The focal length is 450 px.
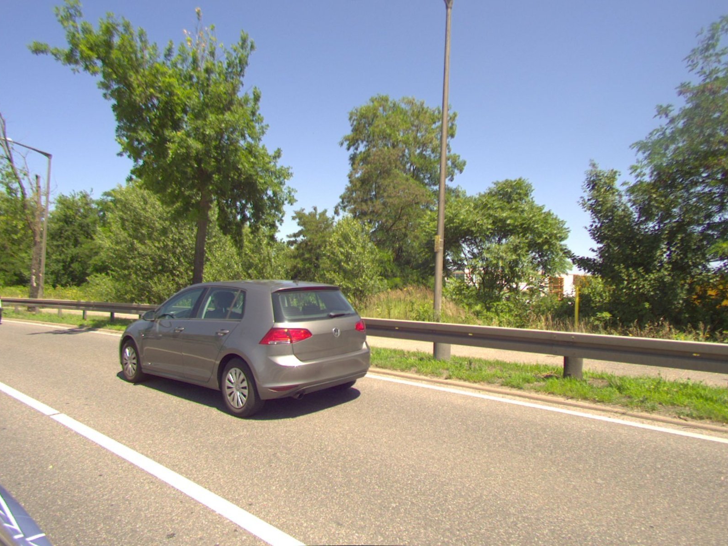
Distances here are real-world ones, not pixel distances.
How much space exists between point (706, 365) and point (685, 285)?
455 centimetres

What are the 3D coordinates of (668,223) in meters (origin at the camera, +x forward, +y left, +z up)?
(10.36, -6.90, 1.09)

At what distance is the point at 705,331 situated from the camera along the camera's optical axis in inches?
323

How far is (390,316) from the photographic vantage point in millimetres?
4816

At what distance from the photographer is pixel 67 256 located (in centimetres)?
4064

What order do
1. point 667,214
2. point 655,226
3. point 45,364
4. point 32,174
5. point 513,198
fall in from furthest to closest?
point 32,174 → point 513,198 → point 655,226 → point 667,214 → point 45,364

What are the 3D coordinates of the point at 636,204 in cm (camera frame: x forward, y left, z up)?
(1011, -602, 147)

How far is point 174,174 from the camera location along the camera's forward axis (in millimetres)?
12647

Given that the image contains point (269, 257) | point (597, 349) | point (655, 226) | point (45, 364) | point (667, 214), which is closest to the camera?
point (597, 349)

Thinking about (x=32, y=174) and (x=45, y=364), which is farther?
(x=32, y=174)

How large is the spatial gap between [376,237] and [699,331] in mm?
15883

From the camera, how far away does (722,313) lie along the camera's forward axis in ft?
28.6

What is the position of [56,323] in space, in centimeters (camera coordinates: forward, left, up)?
(1529, 1043, -167)

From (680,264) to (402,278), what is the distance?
16.1 m

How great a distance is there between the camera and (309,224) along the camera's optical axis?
958 inches

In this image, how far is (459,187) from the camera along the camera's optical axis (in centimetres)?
2825

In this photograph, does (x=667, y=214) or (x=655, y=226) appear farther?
(x=655, y=226)

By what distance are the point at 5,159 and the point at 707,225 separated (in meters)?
24.5

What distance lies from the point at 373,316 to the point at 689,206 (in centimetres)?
781

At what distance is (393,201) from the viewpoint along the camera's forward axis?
21747 mm

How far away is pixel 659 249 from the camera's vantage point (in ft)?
28.4

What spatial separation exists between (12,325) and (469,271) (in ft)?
55.3

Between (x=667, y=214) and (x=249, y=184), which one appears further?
(x=249, y=184)
